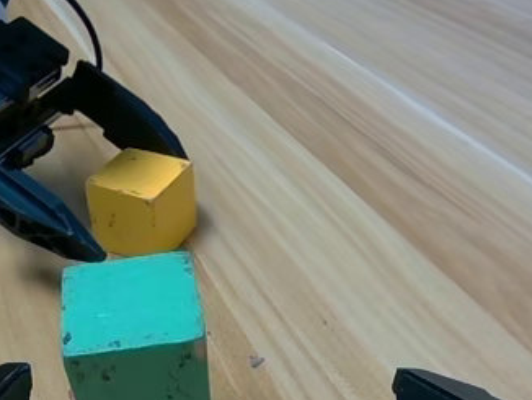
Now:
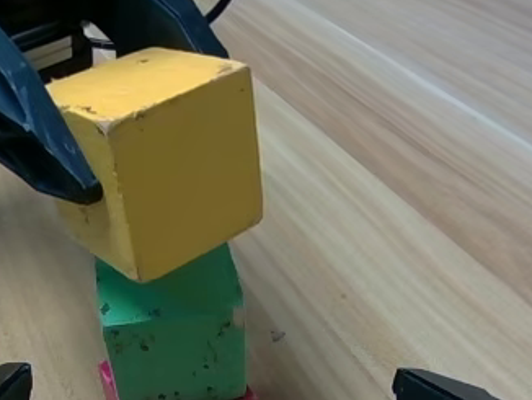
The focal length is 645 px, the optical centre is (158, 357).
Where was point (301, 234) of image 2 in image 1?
[286, 258]
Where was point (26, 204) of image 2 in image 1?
hidden
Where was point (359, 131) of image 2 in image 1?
[350, 154]
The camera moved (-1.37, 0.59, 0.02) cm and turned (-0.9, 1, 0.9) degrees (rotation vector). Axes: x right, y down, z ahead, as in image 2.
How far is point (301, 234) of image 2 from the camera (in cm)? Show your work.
In image 1: (286, 258)
Lens distortion: small
Corrected for the turn = (286, 258) rotated by (0.9, -1, -0.9) degrees = (273, 246)
Parallax in x = 273 - 301 = -28 px
Pixels from centre = 273 - 158 = 115 px
Depth = (focal length * move right - pixels from centre * move ahead) / parallax = (645 * (-1.37) - 115 * 0.02) / (-28) = (-883.65 - 2.3) / (-28) = -885.95 / (-28) = 31.6 cm
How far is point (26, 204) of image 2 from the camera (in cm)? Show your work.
In image 1: hidden, so can't triangulate
Depth ≈ 35.9 cm
